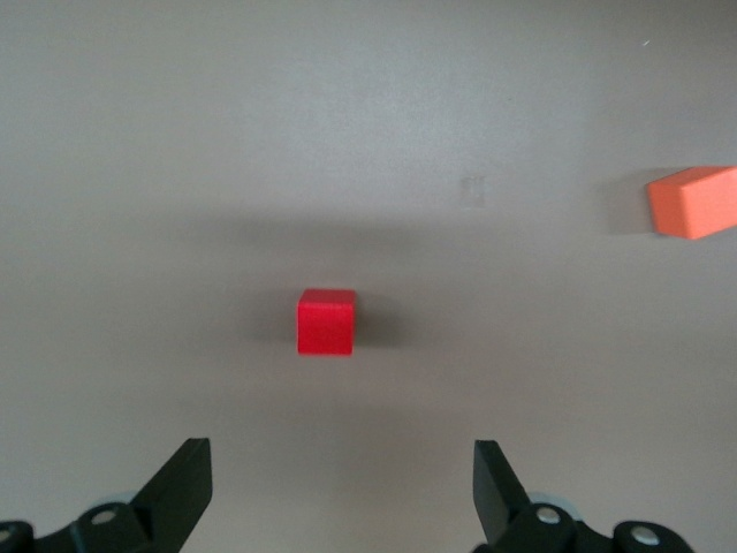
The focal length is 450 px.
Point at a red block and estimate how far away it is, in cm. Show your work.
Position in the image: (326, 311)
Opposite edges: (324, 353), (326, 289)
Apparent size = √((326 − 324)² + (353 − 289)²) = 64 px
Actual size ≈ 6.1 cm
Distance from the camera = focal length × actual size ÷ apparent size = 450 × 6.1 ÷ 64 = 42.9 cm
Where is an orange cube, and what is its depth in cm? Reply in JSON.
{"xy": [694, 201], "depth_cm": 37.3}
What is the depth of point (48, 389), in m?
0.460
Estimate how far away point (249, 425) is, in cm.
47.4
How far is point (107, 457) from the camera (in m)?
0.481
